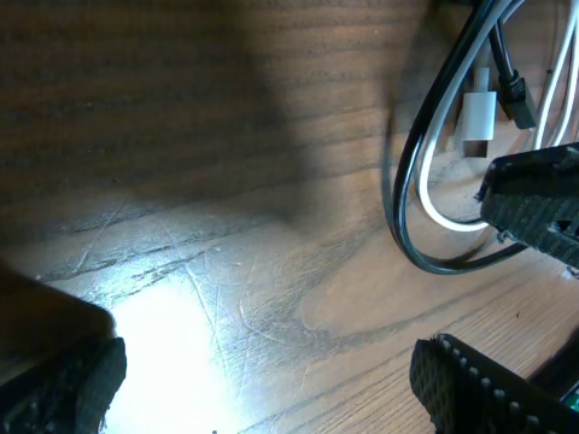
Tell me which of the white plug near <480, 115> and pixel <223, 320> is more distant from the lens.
white plug near <480, 115>
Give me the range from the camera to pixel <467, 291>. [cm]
19.5
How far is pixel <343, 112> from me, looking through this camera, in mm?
114
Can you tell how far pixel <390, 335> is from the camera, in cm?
16.7
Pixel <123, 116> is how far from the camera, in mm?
80
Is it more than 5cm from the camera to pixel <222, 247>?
yes
